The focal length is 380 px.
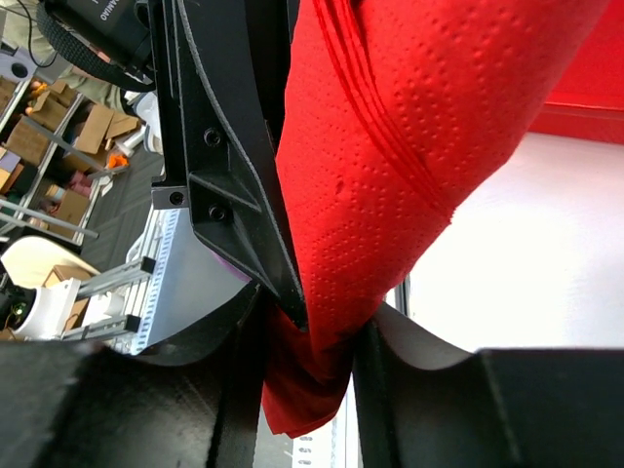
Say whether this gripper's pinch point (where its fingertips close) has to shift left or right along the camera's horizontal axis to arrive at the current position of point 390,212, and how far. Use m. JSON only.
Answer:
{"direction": "right", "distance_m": 0.017}

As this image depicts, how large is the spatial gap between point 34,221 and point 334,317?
13.254ft

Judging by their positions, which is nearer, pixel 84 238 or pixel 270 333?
pixel 270 333

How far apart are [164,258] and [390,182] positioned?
29.23 inches

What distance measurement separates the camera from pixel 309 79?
0.072 m

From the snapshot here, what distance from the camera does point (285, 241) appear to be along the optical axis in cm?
10.6

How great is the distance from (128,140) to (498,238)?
12.772ft

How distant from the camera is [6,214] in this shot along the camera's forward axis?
10.381 feet

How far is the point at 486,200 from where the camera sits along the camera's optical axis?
0.397 m

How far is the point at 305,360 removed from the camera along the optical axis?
4.39 inches

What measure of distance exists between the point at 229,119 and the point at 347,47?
0.056m

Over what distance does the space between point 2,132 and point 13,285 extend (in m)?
3.389

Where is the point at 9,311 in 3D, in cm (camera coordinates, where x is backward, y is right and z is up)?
(-80.8, -65.1, -16.7)

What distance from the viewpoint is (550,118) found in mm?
349

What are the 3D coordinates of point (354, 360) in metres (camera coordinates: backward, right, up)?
(-0.085, 0.009, -0.028)

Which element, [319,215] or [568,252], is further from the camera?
[568,252]

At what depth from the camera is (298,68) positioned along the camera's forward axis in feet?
0.242

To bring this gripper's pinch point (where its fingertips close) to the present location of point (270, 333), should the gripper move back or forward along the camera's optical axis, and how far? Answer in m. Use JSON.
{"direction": "back", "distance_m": 0.038}

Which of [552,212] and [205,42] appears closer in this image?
[205,42]

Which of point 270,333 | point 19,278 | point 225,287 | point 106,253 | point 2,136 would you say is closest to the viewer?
point 270,333

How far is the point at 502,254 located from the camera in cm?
36.4

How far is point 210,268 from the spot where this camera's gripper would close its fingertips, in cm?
51.9

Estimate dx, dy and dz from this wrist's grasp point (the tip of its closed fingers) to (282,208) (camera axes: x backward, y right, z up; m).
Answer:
(0.041, -0.006, 0.025)

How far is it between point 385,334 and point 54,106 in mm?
4410

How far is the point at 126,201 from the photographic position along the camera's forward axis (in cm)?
324.2

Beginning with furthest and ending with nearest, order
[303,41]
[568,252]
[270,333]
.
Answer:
[568,252], [270,333], [303,41]

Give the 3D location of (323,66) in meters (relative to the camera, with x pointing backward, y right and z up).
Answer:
(-0.067, 0.002, 0.029)
